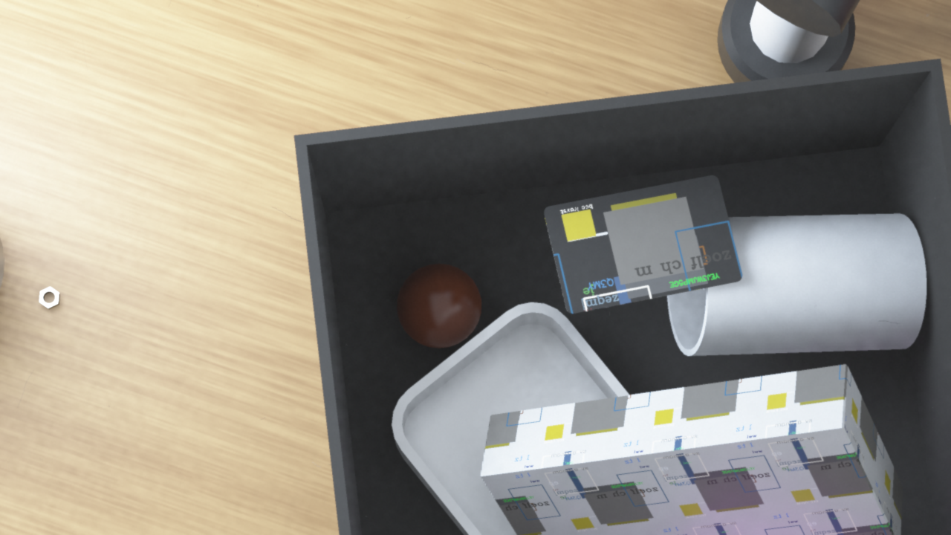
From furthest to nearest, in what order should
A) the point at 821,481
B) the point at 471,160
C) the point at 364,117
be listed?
the point at 364,117, the point at 471,160, the point at 821,481

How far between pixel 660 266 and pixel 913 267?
0.13 metres

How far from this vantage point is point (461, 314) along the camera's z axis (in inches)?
55.86

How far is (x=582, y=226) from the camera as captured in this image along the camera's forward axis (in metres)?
1.35

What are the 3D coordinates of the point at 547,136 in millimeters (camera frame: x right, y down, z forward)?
(34, -62, 1347)

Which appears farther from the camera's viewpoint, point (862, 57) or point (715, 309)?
point (862, 57)

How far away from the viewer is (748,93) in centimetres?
130.9

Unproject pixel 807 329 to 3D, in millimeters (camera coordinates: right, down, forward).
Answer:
(160, 30, 1366)

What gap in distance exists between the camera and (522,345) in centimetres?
145.2

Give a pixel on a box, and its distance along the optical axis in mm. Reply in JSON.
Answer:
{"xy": [699, 462], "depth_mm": 1293}

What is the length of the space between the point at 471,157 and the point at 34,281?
0.818ft

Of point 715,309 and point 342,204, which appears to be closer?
point 715,309

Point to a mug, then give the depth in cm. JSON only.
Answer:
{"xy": [810, 288], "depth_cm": 135.8}

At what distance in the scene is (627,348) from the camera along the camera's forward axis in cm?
145.4

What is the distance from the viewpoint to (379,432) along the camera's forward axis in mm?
1447

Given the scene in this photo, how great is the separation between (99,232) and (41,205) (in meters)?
0.03

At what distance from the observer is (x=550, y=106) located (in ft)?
4.28

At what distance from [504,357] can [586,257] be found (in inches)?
4.85

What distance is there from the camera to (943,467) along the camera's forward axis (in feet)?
4.59
